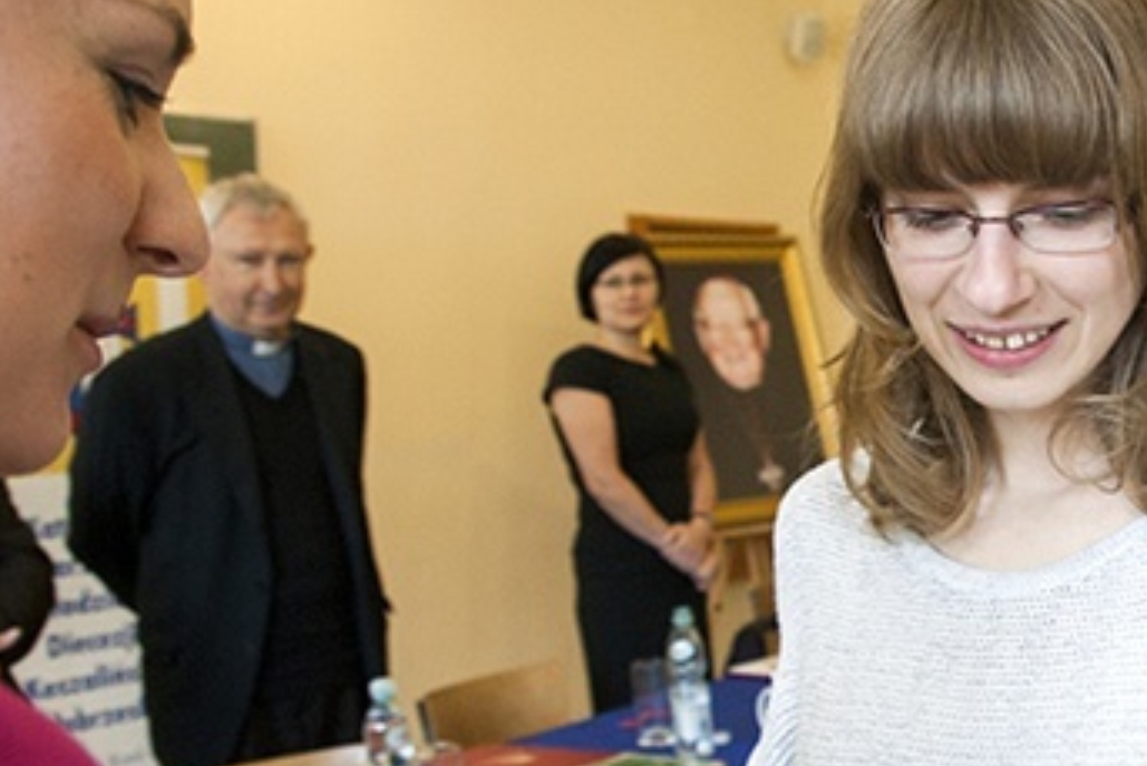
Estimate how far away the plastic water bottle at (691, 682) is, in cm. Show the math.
Opposite edges: (678, 606), (697, 758)
Real size ≈ 27.0 cm
Size in the image = √((697 − 678)² + (758 − 606)²) = 153 px
Focal length ≈ 1700 px
Depth = focal length × real size ÷ size in the image = 1700 × 27.0 ÷ 153 = 300.0 cm
